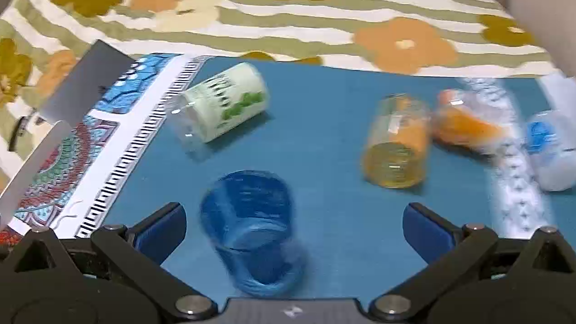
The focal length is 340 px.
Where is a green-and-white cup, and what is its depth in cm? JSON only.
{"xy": [219, 108], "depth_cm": 35.1}
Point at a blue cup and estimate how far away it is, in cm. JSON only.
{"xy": [253, 230], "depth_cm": 24.7}
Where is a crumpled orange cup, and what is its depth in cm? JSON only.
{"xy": [465, 117], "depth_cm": 31.7}
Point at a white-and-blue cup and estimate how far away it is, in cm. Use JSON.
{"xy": [556, 146], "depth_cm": 27.2}
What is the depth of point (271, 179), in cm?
23.5
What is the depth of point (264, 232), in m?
0.246
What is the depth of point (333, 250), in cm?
27.9
